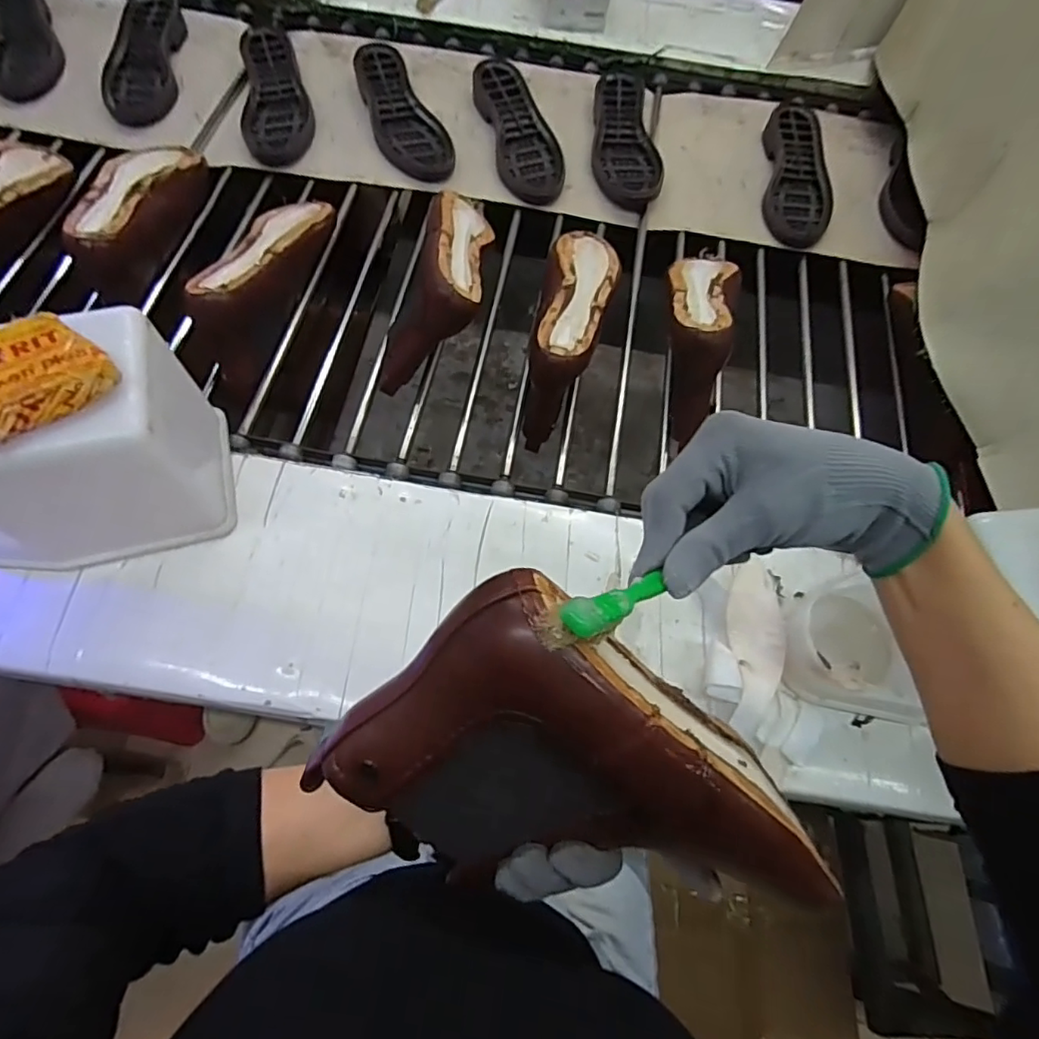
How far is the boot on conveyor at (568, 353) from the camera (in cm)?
70.0
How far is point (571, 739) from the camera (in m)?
0.244
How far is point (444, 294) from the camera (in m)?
0.623
